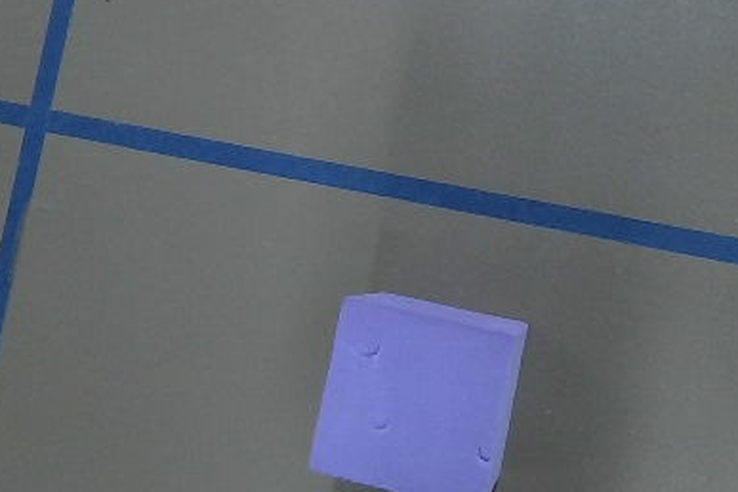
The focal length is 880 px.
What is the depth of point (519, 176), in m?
0.35
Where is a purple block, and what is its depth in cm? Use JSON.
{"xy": [424, 374], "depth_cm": 29.4}
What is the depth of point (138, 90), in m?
0.38
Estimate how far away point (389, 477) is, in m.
0.29
